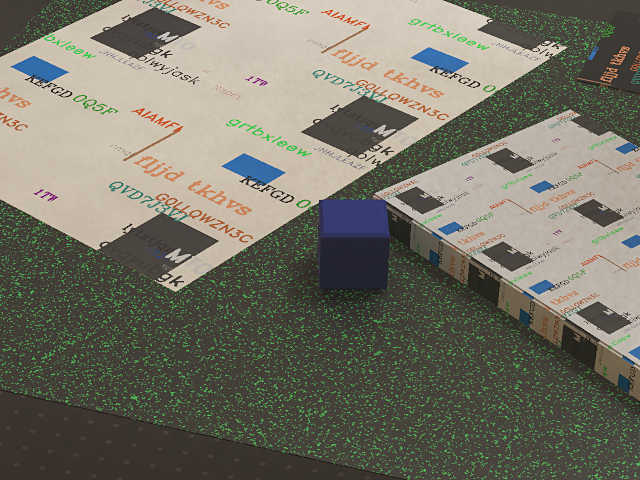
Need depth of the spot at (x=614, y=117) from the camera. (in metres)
0.923
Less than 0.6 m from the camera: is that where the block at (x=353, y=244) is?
No.
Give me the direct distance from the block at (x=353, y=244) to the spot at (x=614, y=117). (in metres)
0.203
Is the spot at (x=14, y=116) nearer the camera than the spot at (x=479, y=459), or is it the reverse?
spot at (x=479, y=459)
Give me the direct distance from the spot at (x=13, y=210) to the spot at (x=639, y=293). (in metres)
0.280
